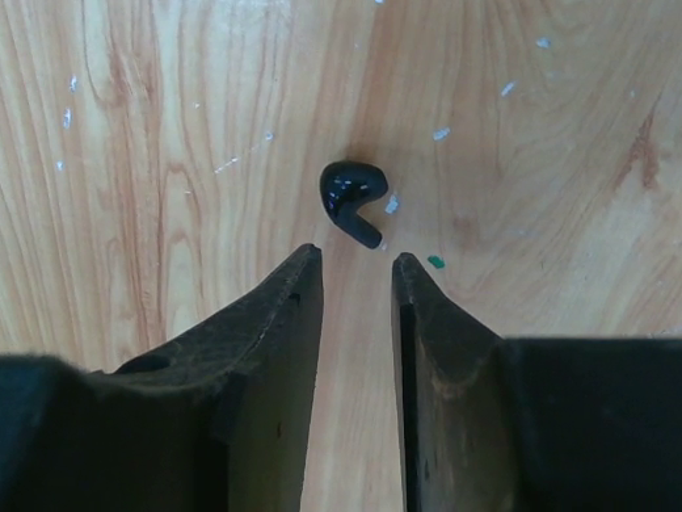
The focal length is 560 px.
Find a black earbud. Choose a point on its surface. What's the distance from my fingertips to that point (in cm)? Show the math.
Where the fingertips would meet: at (354, 262), depth: about 14.9 cm
Black earbud: at (353, 180), depth: about 15.2 cm
Ahead = object depth - fingertip depth = 15.2 - 14.9 = 0.3 cm
Right of the fingertips: about 0.0 cm
Down from the fingertips: about -2.2 cm
Distance = sqrt(ahead^2 + right^2 + down^2) = sqrt(0.3^2 + 0.0^2 + (-2.2)^2) = 2.2 cm
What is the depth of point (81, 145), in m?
0.160
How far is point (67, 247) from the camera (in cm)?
18.0
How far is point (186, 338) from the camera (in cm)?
9.0
